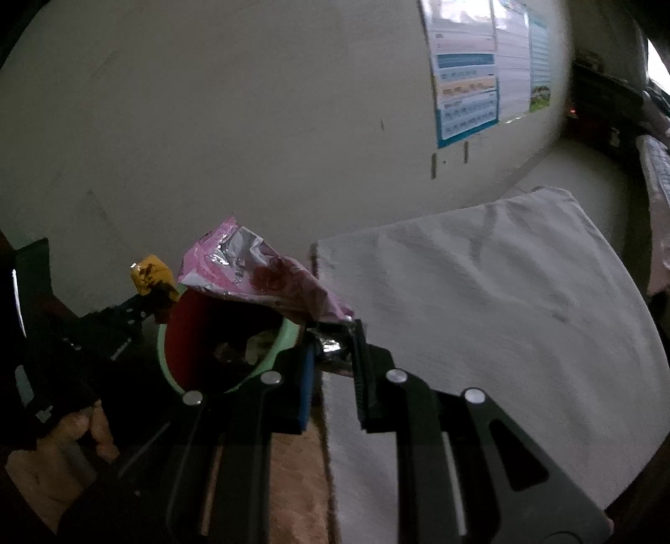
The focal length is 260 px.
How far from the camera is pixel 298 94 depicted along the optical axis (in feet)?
1.296

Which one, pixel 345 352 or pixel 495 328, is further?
pixel 495 328

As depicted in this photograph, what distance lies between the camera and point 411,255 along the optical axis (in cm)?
36.0

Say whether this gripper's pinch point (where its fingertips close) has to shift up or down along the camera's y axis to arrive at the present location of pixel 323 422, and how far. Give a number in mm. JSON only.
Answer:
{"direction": "down", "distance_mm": 133}

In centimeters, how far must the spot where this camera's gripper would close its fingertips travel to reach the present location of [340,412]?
16.5

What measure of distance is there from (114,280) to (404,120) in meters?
0.755

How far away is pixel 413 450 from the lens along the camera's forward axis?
0.147 feet

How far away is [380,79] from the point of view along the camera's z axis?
44.6cm

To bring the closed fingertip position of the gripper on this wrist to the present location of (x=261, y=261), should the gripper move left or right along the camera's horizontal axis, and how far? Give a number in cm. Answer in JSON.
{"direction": "left", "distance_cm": 4.4}

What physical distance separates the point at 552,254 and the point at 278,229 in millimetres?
531

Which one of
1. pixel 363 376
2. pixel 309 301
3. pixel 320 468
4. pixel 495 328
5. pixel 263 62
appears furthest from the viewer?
pixel 263 62

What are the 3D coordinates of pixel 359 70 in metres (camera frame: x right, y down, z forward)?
(0.052, -0.395, 0.412)

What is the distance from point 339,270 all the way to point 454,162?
62.6cm

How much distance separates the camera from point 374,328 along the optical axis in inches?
11.85

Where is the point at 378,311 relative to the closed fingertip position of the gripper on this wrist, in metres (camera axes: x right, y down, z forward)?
(0.054, 0.023, 0.186)

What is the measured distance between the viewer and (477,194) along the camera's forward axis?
35.88 inches

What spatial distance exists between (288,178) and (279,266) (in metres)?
0.392

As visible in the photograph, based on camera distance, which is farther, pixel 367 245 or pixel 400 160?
pixel 400 160

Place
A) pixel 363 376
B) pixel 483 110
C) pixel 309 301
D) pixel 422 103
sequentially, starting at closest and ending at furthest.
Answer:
pixel 363 376 < pixel 309 301 < pixel 422 103 < pixel 483 110

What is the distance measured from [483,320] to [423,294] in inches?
3.42

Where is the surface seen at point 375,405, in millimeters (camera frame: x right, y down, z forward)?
(12, 42, 67)

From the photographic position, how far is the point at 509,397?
0.662ft

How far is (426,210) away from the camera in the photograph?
791 millimetres

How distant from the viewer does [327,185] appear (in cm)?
54.9

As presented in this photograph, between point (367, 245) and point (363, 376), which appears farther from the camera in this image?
point (367, 245)

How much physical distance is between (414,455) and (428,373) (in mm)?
235

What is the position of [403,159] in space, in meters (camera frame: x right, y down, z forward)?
(0.181, -0.272, 0.615)
